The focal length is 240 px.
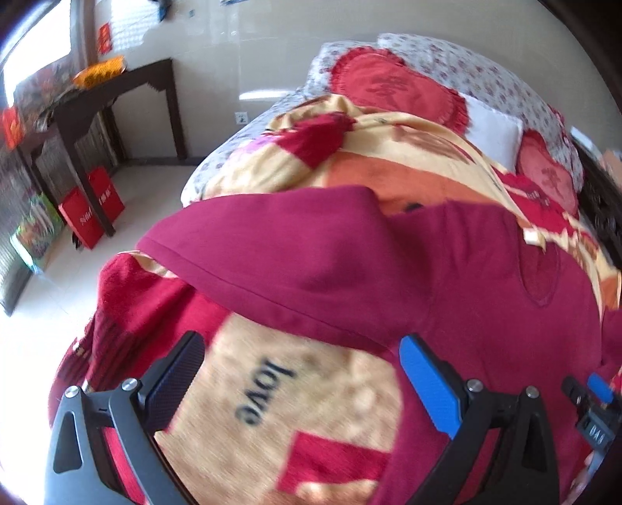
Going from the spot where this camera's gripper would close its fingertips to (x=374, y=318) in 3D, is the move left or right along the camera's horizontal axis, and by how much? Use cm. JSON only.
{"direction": "right", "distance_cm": 5.4}

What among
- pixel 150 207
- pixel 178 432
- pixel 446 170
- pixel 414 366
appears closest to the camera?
pixel 414 366

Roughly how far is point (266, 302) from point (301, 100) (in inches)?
32.31

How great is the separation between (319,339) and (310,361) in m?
0.018

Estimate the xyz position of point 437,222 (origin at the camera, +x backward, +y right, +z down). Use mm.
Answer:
(-217, 143, -46)

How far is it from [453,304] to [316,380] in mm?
137

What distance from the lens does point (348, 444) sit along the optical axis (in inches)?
5.17

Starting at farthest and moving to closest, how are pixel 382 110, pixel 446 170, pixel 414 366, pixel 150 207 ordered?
pixel 150 207, pixel 382 110, pixel 446 170, pixel 414 366

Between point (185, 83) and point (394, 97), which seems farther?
point (185, 83)

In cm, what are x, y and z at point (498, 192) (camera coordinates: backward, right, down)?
(-25.8, 30.6, -11.2)

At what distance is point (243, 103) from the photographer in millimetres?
1095

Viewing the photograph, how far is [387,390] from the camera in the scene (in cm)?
15.6

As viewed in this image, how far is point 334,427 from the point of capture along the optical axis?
13.9cm

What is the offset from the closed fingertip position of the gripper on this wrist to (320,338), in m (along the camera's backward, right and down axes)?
(-0.031, 0.014, 0.017)

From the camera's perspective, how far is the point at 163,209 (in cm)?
115.2

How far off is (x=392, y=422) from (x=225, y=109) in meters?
1.542

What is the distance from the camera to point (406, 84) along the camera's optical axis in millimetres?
497

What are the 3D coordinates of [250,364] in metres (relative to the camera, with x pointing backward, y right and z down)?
(-0.155, -0.035, 0.070)

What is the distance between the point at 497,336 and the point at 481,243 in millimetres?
101

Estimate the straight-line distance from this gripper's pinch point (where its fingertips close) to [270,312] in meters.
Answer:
0.042

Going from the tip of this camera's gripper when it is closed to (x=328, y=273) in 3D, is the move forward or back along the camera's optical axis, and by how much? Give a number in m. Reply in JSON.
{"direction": "forward", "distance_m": 0.046}

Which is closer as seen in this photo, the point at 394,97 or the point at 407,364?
the point at 407,364

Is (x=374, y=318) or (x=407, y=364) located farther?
(x=374, y=318)

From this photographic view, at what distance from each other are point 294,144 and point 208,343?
0.741 ft

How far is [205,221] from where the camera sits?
240 mm

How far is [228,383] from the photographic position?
14.5cm

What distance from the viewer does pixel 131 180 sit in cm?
135.0
